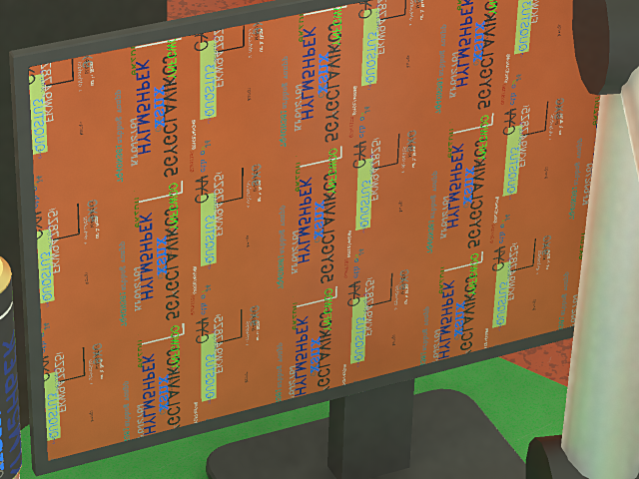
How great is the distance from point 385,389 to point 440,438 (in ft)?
0.331

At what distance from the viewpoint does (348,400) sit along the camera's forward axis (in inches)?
66.42

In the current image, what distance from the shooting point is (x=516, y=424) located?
1810mm

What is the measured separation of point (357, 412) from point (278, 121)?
27.3 cm

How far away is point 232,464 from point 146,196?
0.312 m

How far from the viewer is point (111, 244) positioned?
1.514 meters

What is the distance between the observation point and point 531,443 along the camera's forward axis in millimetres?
1542

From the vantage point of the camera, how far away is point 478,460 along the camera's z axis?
175.7cm

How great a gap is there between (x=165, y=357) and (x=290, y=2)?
263 mm

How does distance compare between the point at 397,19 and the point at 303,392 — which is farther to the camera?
the point at 303,392

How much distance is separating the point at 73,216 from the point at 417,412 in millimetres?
415

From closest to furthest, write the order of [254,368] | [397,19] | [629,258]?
[629,258] → [397,19] → [254,368]

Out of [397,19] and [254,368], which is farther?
[254,368]

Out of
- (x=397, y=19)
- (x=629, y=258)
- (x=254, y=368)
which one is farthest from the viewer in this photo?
(x=254, y=368)

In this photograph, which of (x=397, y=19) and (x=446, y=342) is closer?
(x=397, y=19)

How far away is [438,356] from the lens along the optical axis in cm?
168.7

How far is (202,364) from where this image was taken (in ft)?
5.244

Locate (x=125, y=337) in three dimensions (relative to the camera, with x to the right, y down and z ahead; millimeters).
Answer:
(-127, 64, 1558)

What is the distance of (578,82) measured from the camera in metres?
1.607

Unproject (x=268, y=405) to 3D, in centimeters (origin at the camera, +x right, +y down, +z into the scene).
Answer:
(-3.6, 11.5, 164.4)

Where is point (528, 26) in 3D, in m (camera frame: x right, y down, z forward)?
(0.137, -0.140, 1.563)

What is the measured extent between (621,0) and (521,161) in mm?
331

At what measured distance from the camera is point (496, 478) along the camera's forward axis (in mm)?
1741
